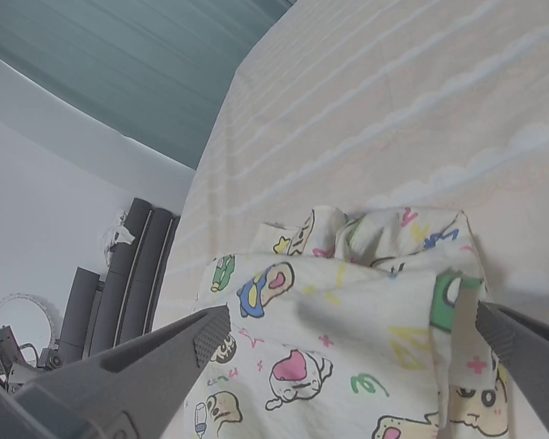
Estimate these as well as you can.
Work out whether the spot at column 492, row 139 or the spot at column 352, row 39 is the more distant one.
The spot at column 352, row 39 is the more distant one.
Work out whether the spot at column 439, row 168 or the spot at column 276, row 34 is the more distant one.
The spot at column 276, row 34 is the more distant one.
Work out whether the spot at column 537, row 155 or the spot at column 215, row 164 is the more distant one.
The spot at column 215, row 164 is the more distant one.
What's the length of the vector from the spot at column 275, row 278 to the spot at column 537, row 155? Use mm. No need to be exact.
161 millimeters
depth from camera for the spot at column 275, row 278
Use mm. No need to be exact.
152 millimeters.
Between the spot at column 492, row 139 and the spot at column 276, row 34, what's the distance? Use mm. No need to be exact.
Somewhere around 959 millimeters.
